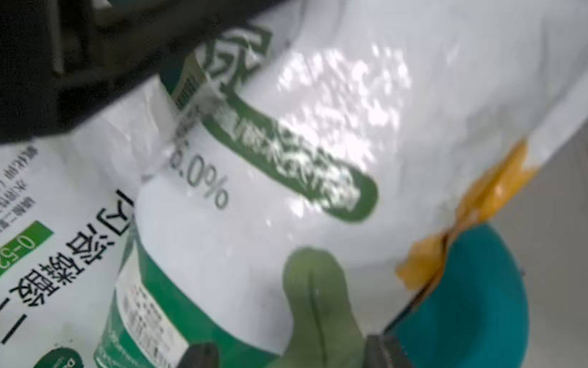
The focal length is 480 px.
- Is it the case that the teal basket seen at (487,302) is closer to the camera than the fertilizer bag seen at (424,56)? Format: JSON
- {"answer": false}
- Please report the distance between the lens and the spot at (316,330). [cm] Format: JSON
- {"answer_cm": 12.4}
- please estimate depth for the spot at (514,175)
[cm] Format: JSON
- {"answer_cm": 10.9}
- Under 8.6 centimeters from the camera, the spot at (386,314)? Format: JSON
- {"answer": false}
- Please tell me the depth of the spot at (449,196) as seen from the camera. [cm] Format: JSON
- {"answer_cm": 10.9}
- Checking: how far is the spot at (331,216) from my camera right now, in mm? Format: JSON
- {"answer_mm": 110}
